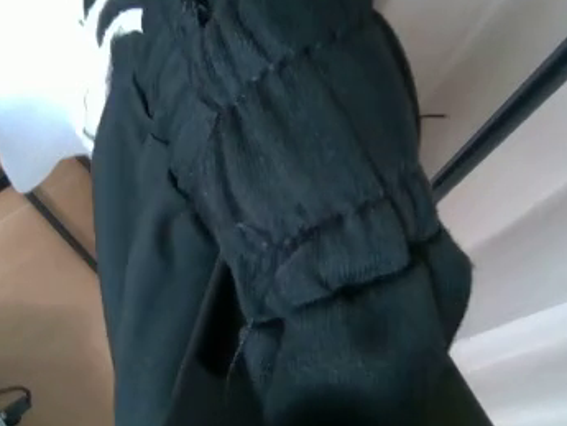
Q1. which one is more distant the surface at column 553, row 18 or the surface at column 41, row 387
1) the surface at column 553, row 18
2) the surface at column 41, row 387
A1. 2)

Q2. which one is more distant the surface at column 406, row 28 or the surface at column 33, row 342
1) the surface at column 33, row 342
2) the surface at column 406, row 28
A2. 1)

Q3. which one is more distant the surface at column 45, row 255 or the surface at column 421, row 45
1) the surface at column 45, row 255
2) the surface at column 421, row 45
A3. 1)

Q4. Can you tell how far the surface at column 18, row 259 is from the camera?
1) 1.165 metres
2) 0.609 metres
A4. 1)

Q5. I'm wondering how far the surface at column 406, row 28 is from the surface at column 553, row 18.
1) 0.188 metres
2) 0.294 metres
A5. 1)

